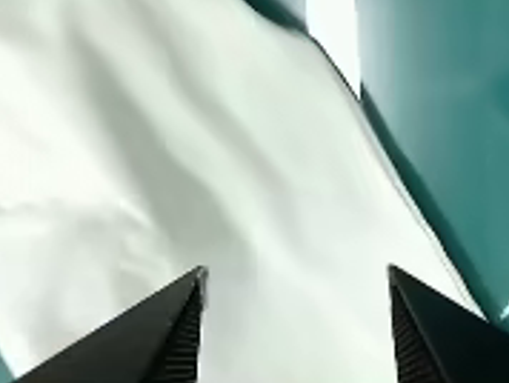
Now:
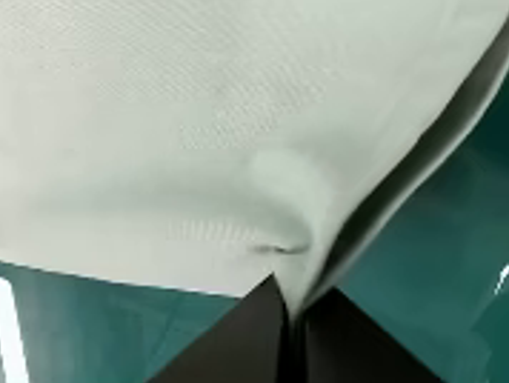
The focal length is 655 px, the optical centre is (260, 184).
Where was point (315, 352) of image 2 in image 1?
on the gripper
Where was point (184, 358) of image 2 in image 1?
on the gripper
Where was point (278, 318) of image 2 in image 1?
on the gripper
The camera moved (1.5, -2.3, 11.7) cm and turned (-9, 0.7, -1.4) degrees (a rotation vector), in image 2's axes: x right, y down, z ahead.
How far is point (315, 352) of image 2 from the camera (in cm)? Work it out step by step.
Same point in image 1: it moves with the camera, so can't triangulate
Depth ~ 12.3 cm
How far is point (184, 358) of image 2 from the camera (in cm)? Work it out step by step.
Same point in image 1: it moves with the camera, so can't triangulate
Depth ~ 11.5 cm
